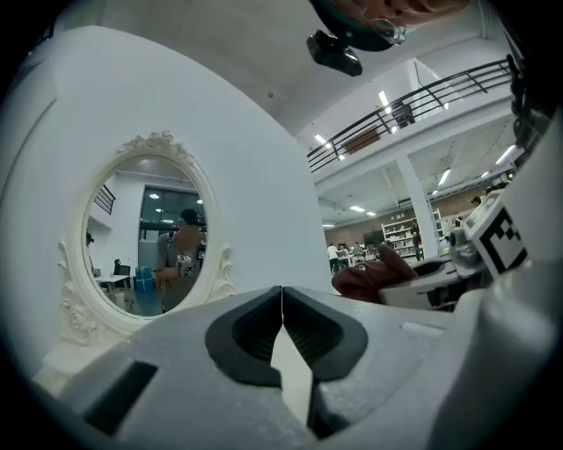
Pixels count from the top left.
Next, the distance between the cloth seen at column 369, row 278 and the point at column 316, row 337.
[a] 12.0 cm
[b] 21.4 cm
[a] 12.0 cm
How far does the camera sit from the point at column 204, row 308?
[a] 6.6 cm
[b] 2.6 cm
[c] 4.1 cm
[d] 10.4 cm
[a] 6.6 cm
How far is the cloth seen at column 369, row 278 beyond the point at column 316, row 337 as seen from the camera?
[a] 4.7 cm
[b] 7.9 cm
[b] 7.9 cm
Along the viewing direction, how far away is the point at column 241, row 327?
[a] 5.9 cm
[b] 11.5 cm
[a] 5.9 cm
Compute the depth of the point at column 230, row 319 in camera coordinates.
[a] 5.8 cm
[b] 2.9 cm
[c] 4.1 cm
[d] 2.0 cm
[a] 5.8 cm
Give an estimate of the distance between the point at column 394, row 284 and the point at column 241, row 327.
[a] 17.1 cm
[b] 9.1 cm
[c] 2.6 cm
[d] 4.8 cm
[a] 17.1 cm
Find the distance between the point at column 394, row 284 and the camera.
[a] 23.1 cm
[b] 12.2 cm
[b] 12.2 cm
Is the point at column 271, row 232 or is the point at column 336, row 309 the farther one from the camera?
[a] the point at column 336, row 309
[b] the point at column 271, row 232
[b] the point at column 271, row 232
